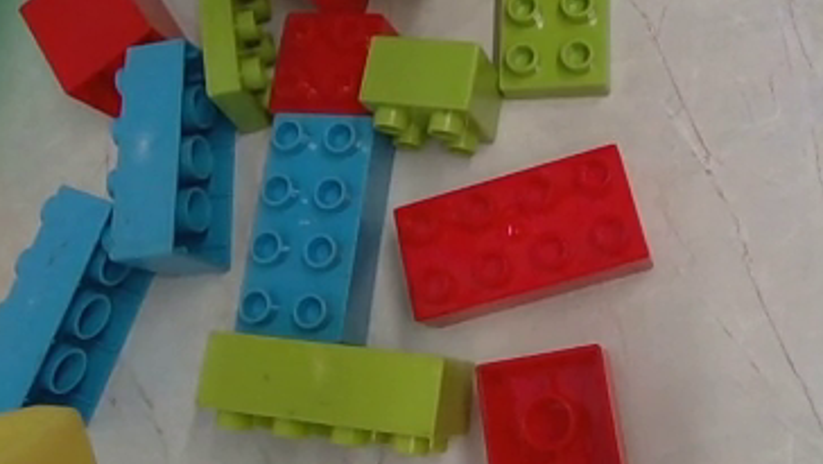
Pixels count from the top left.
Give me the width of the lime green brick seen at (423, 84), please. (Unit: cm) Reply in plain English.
The lime green brick seen at (423, 84) measures 3.9 cm across.
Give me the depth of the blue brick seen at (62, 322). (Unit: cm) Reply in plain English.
Seen from the camera, the blue brick seen at (62, 322) lies at a depth of 23.8 cm.
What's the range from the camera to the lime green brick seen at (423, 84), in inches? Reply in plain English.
The lime green brick seen at (423, 84) lies at roughly 9.4 in from the camera.
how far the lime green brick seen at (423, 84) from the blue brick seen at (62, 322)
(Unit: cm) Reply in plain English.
As the crow flies, the lime green brick seen at (423, 84) to the blue brick seen at (62, 322) is 11.7 cm.
